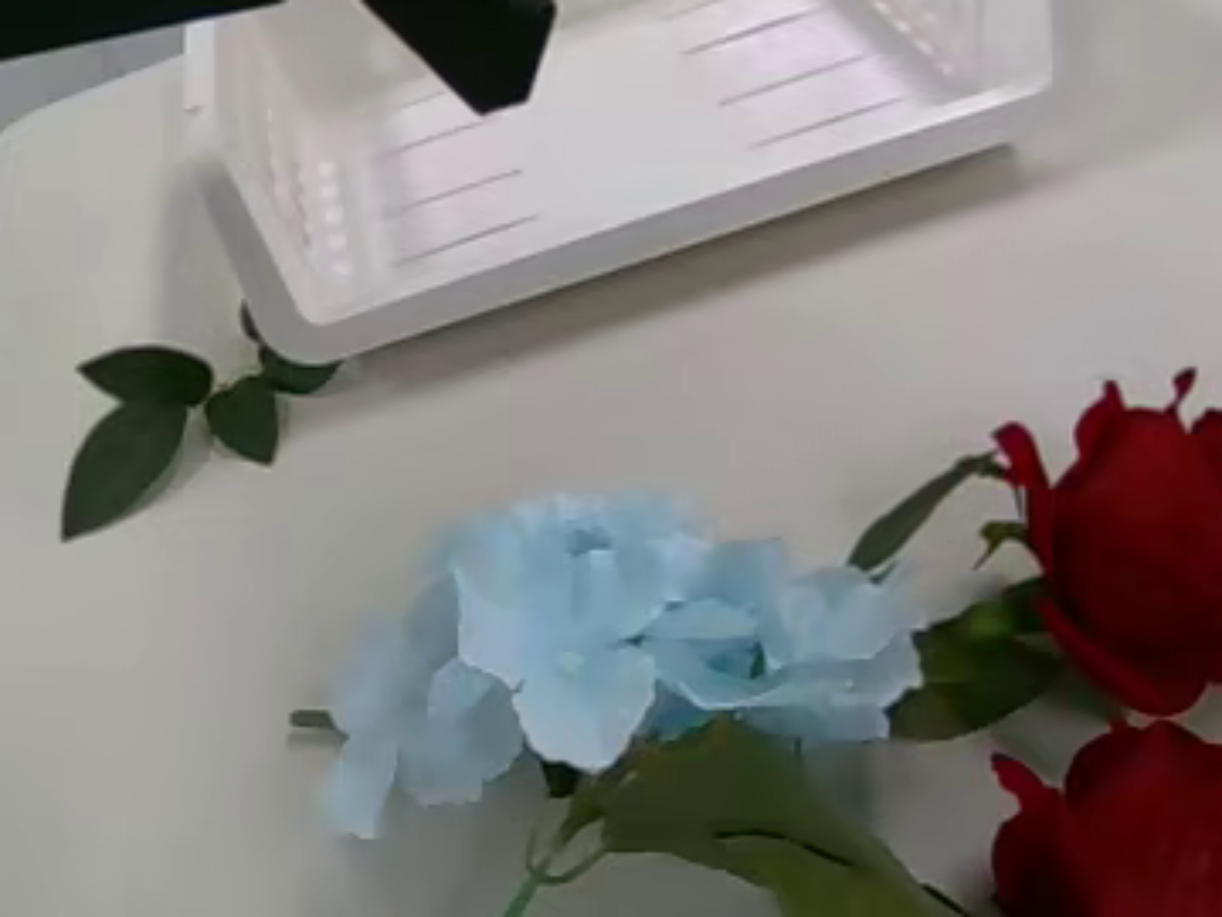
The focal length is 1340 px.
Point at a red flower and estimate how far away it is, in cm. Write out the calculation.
Pixel: (1159, 558)
Opposite edges: (1111, 384), (1196, 699)
Span in the image = sqrt((1196 - 1111)^2 + (699 - 384)^2) = 326 px
Physical span ≈ 9.0 cm
Depth = focal length * physical span / span in the image = 1340 * 9.0 / 326 = 37.0 cm
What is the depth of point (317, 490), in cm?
54.1
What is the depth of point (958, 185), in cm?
57.1
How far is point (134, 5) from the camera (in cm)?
22.9
